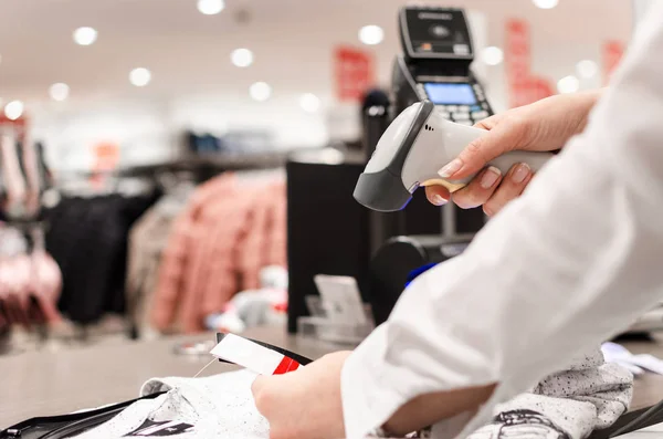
**Question:** Is the payment terminal seen at (438, 64) nearer to the camera than the barcode scanner seen at (422, 158), or the other way round?
**Answer:** The barcode scanner.

**Question:** For my lab report, what is the width of the barcode scanner seen at (422, 158)?
**Answer:** 7.1 centimetres.

